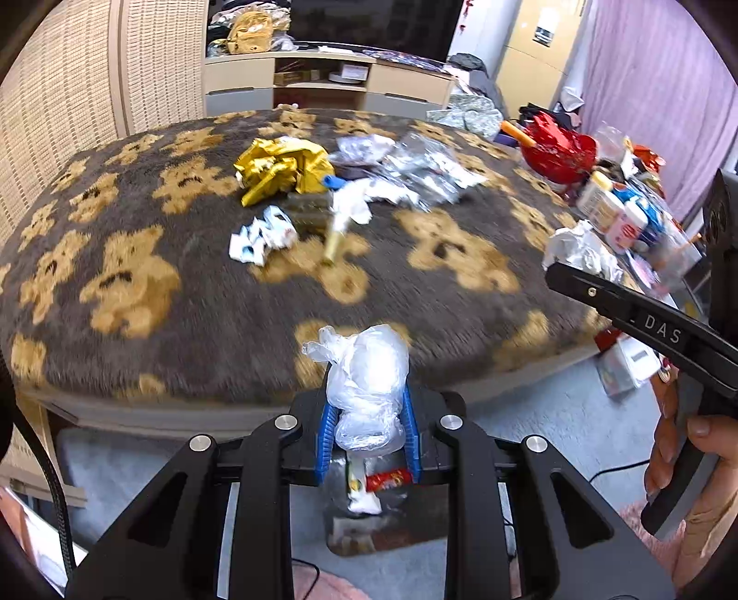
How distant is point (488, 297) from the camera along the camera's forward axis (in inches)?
9.59

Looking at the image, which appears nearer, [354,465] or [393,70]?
[354,465]

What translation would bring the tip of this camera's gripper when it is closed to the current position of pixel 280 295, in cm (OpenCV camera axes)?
(-6.7, -3.6, 7.5)

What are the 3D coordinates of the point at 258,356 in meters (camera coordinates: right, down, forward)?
(-0.074, 0.039, 0.175)

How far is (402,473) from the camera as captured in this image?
45.0cm

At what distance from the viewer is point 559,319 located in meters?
0.246

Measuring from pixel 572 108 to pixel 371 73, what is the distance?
1503 millimetres

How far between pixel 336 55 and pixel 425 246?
1498 millimetres

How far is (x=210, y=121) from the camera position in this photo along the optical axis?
409 millimetres

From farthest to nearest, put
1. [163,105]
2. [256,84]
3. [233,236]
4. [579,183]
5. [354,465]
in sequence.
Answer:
[256,84] → [163,105] → [579,183] → [354,465] → [233,236]

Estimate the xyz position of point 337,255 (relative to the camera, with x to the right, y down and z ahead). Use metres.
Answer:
(-0.028, -0.036, 0.240)

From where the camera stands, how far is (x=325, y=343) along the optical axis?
0.381ft

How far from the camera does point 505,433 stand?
56.0 centimetres

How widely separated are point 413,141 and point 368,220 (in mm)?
143

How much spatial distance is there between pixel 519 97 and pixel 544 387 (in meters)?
1.866

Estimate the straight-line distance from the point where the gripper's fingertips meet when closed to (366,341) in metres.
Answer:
0.031

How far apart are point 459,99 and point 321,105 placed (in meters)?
0.854

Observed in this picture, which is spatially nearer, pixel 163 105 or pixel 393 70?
pixel 163 105

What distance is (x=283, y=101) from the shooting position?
1.284 m

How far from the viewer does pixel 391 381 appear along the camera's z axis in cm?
9.7

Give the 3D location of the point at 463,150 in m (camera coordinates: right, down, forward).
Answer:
(0.183, -0.287, 0.481)

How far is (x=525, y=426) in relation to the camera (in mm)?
576

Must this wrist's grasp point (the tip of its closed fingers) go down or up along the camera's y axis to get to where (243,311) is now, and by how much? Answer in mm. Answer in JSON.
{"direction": "up", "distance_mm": 24}

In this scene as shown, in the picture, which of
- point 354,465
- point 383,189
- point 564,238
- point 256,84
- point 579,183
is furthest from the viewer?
point 256,84

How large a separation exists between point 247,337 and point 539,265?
31.0cm

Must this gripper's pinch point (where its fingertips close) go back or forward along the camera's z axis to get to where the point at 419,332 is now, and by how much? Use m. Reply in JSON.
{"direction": "forward", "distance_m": 0.078}

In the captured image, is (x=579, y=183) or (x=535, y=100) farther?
(x=535, y=100)
